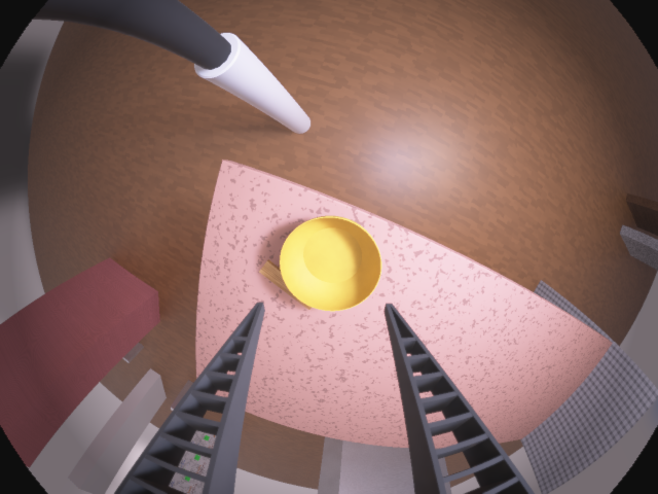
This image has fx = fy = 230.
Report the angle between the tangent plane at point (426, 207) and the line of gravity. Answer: 90 degrees.
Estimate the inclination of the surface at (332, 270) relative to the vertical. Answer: 90 degrees.
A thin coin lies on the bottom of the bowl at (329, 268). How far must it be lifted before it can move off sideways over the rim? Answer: 1.7 inches.
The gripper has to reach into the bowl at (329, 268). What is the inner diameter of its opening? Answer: 5.5 inches.
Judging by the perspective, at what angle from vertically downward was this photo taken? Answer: 19 degrees.
